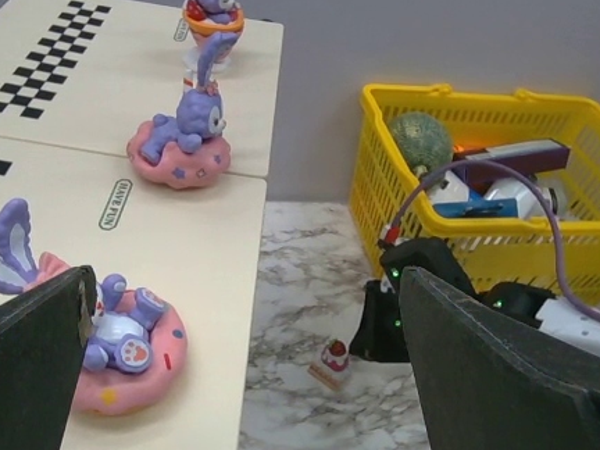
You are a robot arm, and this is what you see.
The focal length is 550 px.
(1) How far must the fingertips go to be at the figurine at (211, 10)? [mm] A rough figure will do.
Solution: Roughly 313 mm.
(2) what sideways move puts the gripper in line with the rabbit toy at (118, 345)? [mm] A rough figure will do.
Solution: 55 mm left.
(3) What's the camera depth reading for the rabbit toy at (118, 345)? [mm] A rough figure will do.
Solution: Roughly 222 mm.
